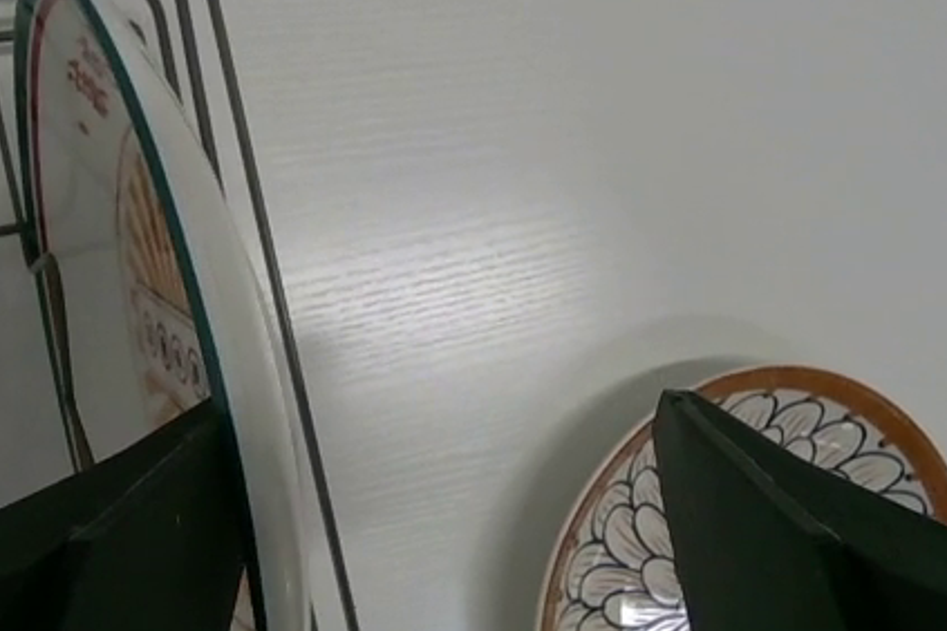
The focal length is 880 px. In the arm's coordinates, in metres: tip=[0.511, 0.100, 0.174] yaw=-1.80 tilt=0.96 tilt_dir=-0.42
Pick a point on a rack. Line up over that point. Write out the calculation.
Rack: pixel (254, 191)
Spot straight below the gripper: (322, 380)
Gap right in the picture: about -0.026 m
Gap up in the picture: about 0.069 m
Picture right, in the arm's axes = (cos(yaw), sin(yaw)) = (cos(-1.80), sin(-1.80)) = (-0.227, -0.974)
Picture up, in the arm's axes = (-sin(yaw), cos(yaw)) = (0.974, -0.227)
Move = gap right * picture right + gap up * picture up = -0.026 * (-0.227, -0.974) + 0.069 * (0.974, -0.227) = (0.073, 0.010) m
Target = tip + move = (0.511, 0.100) + (0.073, 0.010) = (0.584, 0.110) m
Length of the move = sqrt(0.073^2 + 0.010^2) = 0.074 m
Lined up before the move (within 0.02 m)? 0.074 >= 0.02, so no
